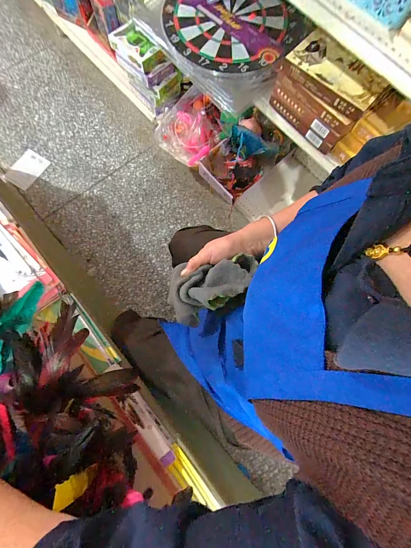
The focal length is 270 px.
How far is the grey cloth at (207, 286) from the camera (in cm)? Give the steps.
Opposite edges: (169, 286), (248, 286)
True span ≈ 12.3 cm
Span in pixels = 248 - 169 = 79 px
Distance from the camera = focal length · true span / span in pixels = 270 · 12.3 / 79 = 42.0 cm
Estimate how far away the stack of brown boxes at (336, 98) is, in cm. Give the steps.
Opposite edges: (286, 56), (358, 120)
True span ≈ 21.9 cm
Span in pixels = √((358 - 286)² + (120 - 56)²) = 96 px
Distance from the camera = focal length · true span / span in pixels = 270 · 21.9 / 96 = 61.6 cm
